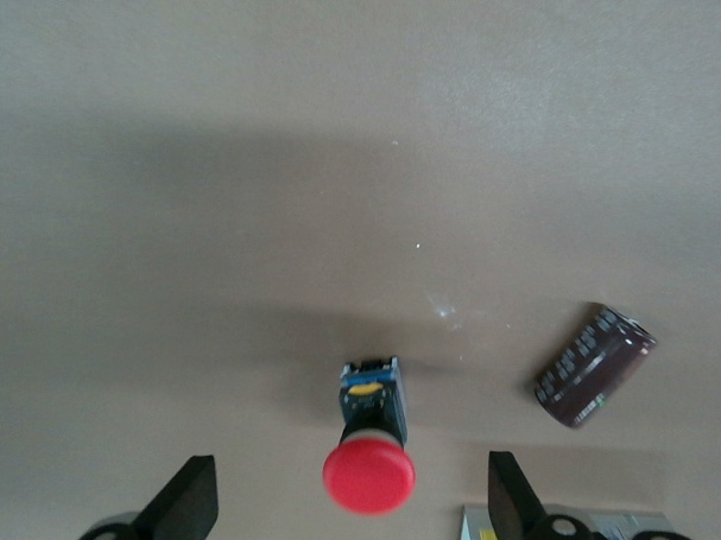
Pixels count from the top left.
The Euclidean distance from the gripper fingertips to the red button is 2.8 cm.
